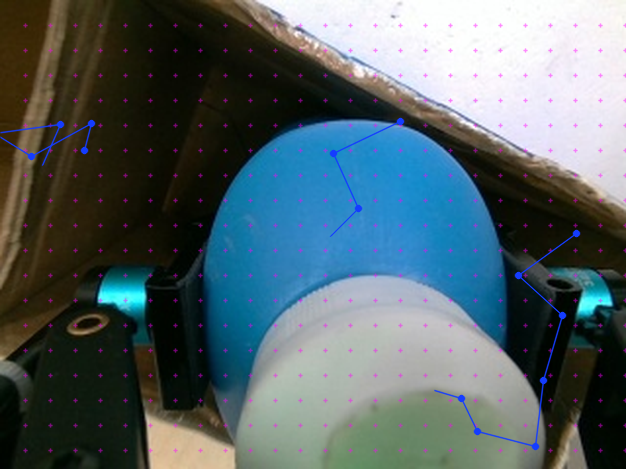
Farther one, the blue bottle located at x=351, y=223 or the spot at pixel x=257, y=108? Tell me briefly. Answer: The spot at pixel x=257, y=108 is the more distant one.
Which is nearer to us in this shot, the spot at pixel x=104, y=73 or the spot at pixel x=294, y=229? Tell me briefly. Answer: The spot at pixel x=294, y=229, by the look of it.
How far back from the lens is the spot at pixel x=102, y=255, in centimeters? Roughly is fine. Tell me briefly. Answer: Estimated at 17 centimetres.
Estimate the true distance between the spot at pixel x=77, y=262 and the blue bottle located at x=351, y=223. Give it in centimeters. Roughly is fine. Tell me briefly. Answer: Around 11 centimetres.
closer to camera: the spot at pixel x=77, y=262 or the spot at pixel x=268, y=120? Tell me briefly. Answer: The spot at pixel x=77, y=262, it seems.
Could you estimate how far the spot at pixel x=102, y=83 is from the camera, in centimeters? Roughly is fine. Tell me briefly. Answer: Somewhere near 11 centimetres.
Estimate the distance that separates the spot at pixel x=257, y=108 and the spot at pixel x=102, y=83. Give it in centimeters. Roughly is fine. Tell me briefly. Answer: About 14 centimetres, straight-line.
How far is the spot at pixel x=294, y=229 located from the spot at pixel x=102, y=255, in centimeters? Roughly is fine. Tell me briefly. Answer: approx 12 centimetres
